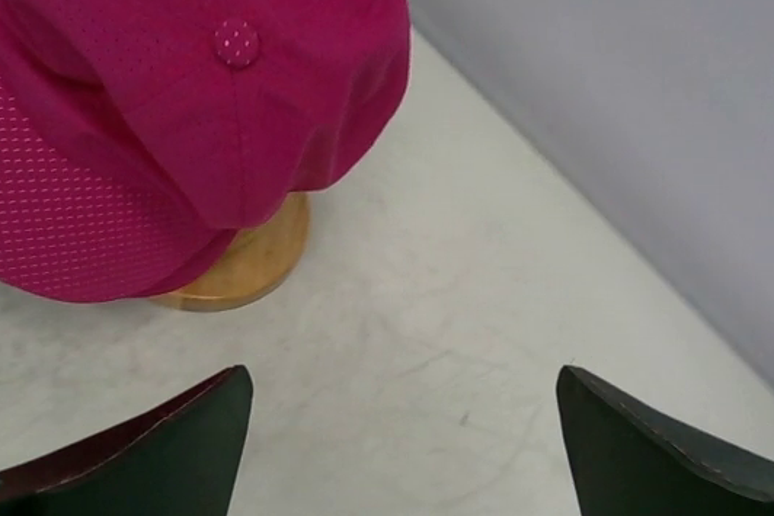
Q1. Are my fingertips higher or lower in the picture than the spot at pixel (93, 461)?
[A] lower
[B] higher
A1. [B] higher

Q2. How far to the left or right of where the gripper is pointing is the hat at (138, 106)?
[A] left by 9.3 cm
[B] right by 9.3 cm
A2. [A] left by 9.3 cm

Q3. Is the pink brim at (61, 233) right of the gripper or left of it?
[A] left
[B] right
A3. [A] left

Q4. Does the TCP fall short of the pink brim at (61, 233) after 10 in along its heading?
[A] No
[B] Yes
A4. [A] No

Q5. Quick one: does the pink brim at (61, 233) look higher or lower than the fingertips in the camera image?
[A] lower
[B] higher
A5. [B] higher

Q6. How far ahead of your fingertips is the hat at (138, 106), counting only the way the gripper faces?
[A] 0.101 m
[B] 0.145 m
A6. [A] 0.101 m

